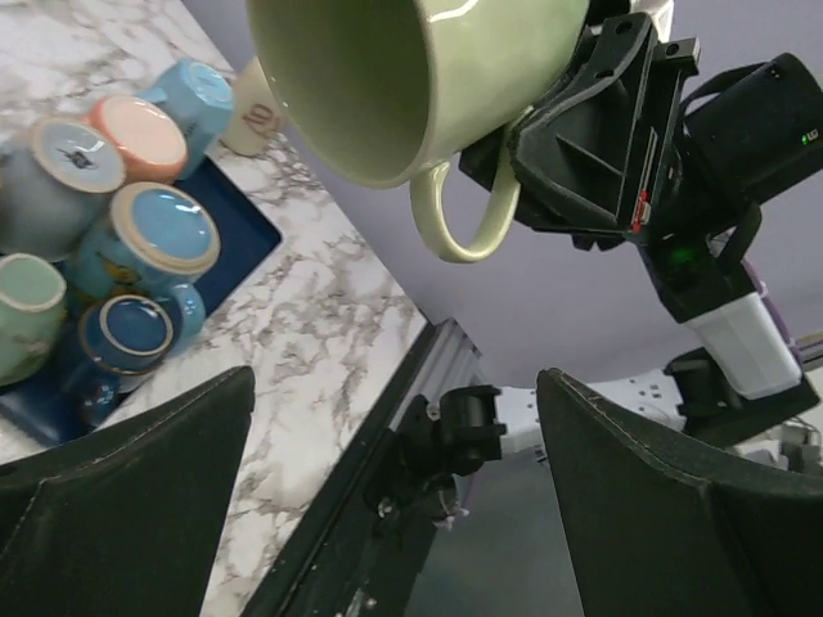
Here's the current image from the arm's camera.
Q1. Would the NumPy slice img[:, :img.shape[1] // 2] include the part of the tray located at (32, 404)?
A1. yes

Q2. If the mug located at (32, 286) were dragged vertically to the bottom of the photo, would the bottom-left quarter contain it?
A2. yes

